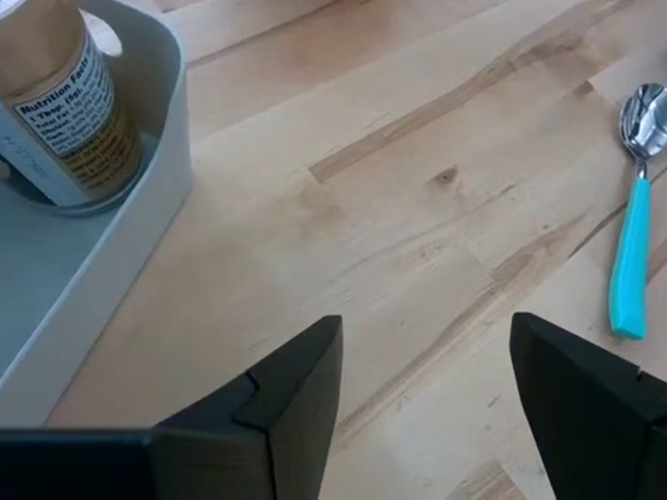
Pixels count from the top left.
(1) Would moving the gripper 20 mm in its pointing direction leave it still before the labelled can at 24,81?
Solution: Yes.
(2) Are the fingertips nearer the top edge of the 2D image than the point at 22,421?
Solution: Yes.
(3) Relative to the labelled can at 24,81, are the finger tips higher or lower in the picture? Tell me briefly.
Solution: The finger tips are lower in the picture.
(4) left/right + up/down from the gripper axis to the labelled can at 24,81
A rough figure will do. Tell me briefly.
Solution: You'd move 120 mm left and 58 mm up.
